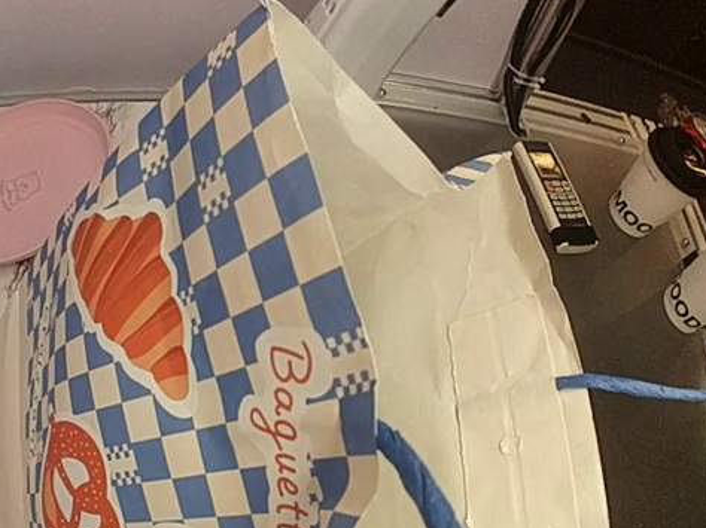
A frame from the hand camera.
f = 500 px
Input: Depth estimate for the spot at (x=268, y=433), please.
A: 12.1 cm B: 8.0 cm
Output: A
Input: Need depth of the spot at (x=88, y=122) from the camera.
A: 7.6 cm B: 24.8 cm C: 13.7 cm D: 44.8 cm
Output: D
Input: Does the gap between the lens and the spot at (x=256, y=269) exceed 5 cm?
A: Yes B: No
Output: A
